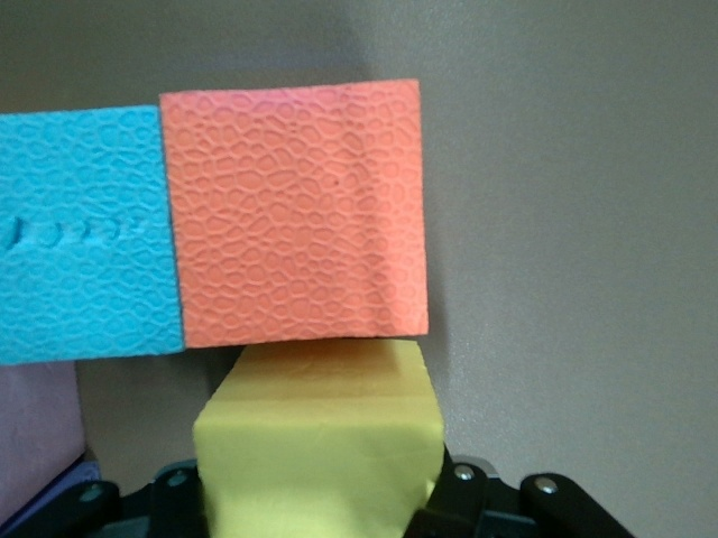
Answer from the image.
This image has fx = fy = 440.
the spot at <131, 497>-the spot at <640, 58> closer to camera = the spot at <131, 497>
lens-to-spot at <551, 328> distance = 17.1 cm
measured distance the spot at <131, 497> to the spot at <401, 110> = 11.8 cm
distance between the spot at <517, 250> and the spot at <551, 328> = 3.4 cm
